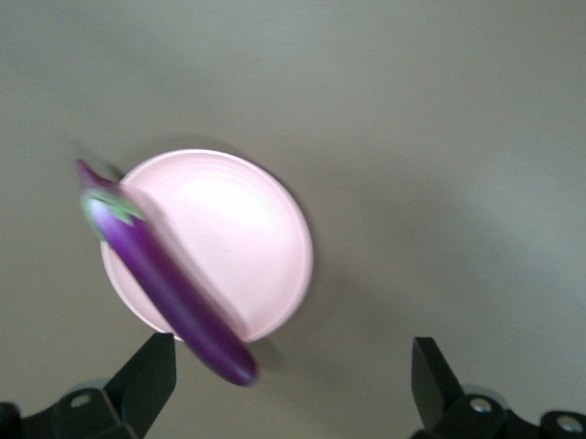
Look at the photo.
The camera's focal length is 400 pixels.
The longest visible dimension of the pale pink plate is 18.4 cm.
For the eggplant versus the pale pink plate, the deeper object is the pale pink plate.
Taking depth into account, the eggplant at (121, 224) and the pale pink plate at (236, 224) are 10.1 cm apart.
